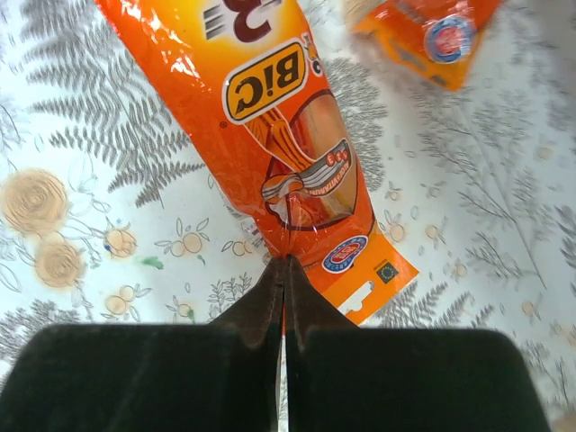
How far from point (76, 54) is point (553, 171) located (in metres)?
0.32

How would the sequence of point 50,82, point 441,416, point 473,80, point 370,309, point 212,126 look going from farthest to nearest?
point 473,80, point 50,82, point 370,309, point 212,126, point 441,416

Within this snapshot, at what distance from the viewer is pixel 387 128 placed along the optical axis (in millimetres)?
231

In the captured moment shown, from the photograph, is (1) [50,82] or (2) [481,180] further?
(2) [481,180]

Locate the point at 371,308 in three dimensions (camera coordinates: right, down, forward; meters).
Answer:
(0.041, 0.044, 0.176)

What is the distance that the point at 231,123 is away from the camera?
0.382 ft

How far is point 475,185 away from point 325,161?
6.07 inches

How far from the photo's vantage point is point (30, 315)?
215mm

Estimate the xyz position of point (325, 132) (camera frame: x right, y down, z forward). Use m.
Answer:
(0.014, -0.032, 0.129)

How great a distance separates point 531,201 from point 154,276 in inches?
10.10

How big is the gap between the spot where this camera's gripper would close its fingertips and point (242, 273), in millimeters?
82

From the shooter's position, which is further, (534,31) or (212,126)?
(534,31)

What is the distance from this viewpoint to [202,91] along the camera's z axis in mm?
110

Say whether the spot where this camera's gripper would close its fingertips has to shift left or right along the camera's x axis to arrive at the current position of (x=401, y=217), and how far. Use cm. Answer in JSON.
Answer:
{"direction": "right", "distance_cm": 7.6}

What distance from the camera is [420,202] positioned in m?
0.23

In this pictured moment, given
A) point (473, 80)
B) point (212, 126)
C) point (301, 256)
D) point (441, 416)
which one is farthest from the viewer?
point (473, 80)

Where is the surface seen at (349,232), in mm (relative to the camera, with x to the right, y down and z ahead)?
(27, 6, 154)

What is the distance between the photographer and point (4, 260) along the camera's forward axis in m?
0.21

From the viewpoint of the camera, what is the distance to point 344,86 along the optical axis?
228 millimetres

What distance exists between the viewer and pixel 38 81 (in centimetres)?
21.2

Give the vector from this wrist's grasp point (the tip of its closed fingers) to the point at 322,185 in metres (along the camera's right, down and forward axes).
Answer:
(0.014, -0.032, -0.014)

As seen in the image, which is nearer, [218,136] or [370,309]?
[218,136]

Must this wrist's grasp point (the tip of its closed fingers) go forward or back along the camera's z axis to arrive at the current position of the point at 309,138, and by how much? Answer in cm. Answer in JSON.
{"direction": "back", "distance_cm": 2.3}

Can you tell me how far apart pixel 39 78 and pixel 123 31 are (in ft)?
0.51

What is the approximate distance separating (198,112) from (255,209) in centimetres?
4.2

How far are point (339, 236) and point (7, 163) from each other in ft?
0.67

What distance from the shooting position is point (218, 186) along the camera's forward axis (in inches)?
8.77
